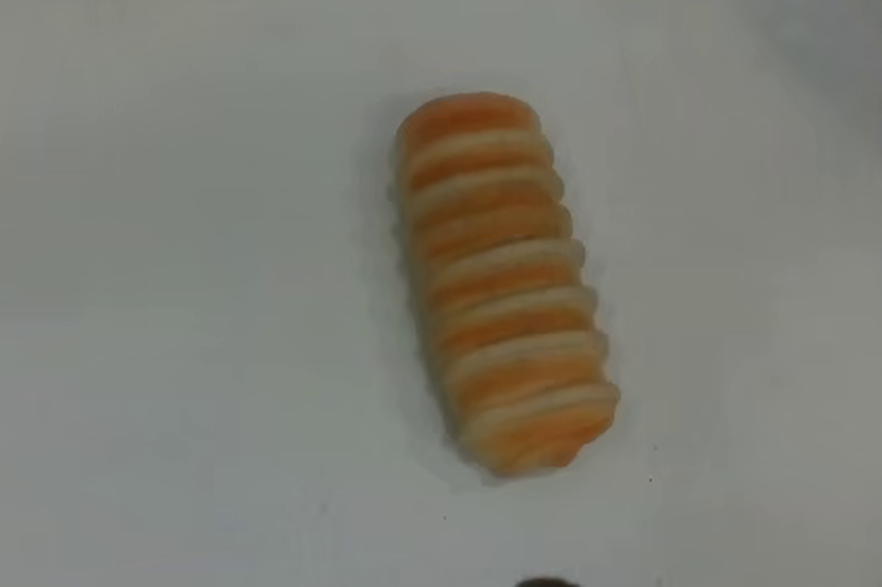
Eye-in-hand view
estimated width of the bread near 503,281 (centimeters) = 6.4
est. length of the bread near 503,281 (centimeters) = 14.7
